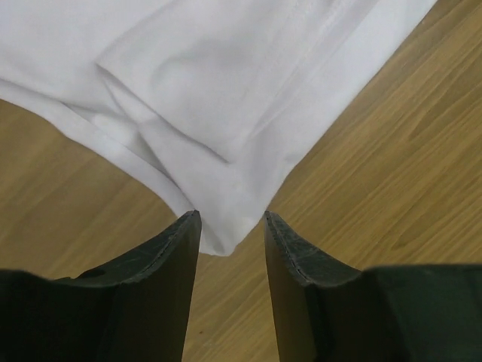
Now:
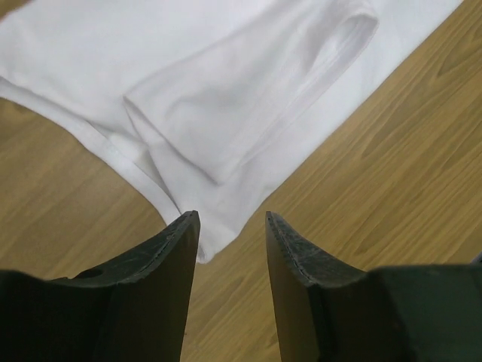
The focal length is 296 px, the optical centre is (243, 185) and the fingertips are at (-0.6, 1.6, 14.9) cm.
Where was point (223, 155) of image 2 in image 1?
[230, 126]
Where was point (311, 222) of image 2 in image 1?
[345, 212]
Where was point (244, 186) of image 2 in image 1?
[261, 161]
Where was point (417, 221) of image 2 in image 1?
[467, 212]
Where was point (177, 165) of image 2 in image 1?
[176, 144]
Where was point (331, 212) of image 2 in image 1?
[370, 201]
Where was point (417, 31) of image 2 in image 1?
out of view
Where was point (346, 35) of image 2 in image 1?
out of view
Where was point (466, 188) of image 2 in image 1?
out of view
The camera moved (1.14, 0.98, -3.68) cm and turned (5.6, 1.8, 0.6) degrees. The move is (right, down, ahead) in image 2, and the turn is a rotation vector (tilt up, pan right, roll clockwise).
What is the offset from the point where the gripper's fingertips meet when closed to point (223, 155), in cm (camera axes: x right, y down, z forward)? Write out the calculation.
Same point in image 1: (230, 126)
Lens distortion: small
With the camera's turn undone = (230, 126) rotated by (-5.6, -1.8, -0.6) degrees = (220, 156)
Disparity in x = 220 - 223 = -3 px, too small to triangulate
Depth ≈ 23.3 cm
Right of the camera = (x - centre x) * depth / focal length = (223 - 243) * 23.3 / 296 = -1.6 cm
Down from the camera = (y - centre y) * depth / focal length = (155 - 185) * 23.3 / 296 = -2.4 cm
From the fingertips = (right, down, depth) - fingertips = (-1.6, -2.4, 23.3) - (-0.6, 1.6, 14.9) = (-1.0, -4.0, 8.4) cm
Would the fingertips close on that exact spot? no
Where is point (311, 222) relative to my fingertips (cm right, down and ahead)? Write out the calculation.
Same point in image 1: (345, 212)
Lens distortion: small
With the camera's turn undone = (345, 212) rotated by (-5.6, -1.8, -0.6) degrees = (336, 240)
Disparity in x = 336 - 311 = 25 px
Pixels from centre = 336 - 243 = 93 px
Depth = (focal length * move right - pixels from centre * move ahead) / disparity = (296 * 1.14 - 93 * (-3.68)) / 25 = (337.44 - (-342.24)) / 25 = 679.68 / 25 = 27.2 cm
Right of the camera = (x - centre x) * depth / focal length = (311 - 243) * 27.2 / 296 = 6.2 cm
Down from the camera = (y - centre y) * depth / focal length = (222 - 185) * 27.2 / 296 = 3.4 cm
From the fingertips = (right, down, depth) - fingertips = (6.2, 3.4, 27.2) - (-0.6, 1.6, 14.9) = (6.8, 1.8, 12.3) cm
Would the fingertips close on that exact spot? no
